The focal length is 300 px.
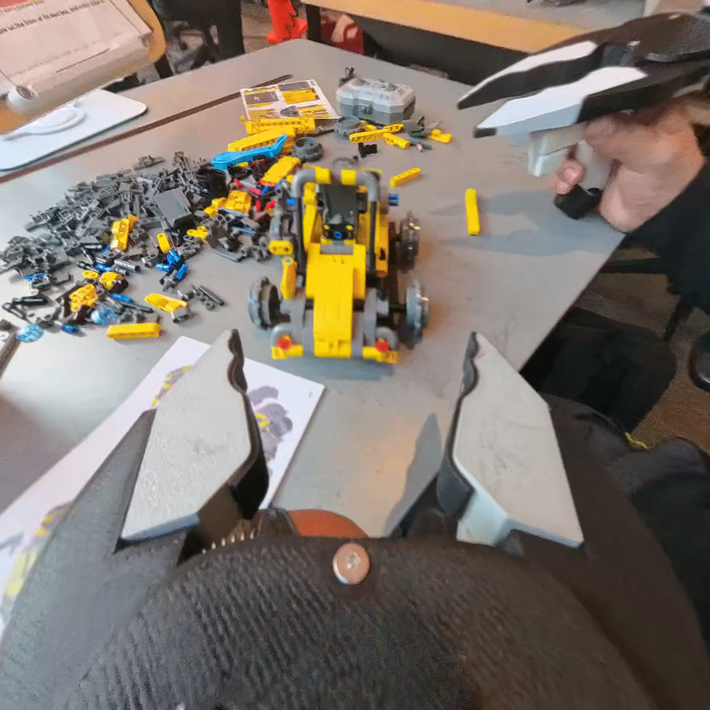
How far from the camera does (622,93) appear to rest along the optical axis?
189 mm

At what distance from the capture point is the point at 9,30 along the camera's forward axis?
1.039ft

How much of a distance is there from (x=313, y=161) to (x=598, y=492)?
1.407 feet

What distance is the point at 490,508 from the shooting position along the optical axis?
6.2 cm

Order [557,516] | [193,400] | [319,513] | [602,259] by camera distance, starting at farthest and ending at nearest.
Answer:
[602,259] > [319,513] > [193,400] > [557,516]

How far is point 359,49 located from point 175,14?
923 millimetres

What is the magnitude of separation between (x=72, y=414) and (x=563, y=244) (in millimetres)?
425

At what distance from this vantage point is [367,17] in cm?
53.7

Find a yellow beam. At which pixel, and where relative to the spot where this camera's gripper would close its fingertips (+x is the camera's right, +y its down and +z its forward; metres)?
[472, 211], offset (0.119, -0.131, 0.150)

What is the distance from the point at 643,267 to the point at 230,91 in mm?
1259

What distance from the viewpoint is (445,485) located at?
0.074 m

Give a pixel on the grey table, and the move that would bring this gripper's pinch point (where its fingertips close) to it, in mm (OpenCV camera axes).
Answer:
(499, 292), offset (124, -39, 102)

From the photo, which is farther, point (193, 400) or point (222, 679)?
point (193, 400)

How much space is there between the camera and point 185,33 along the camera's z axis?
8.969 ft

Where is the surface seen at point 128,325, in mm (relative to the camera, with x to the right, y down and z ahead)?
(-179, -23, 235)

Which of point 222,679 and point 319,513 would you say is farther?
point 319,513

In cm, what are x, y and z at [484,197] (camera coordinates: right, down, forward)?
(14.3, -17.3, 32.7)

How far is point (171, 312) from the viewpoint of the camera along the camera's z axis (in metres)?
0.247

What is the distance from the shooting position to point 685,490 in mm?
224
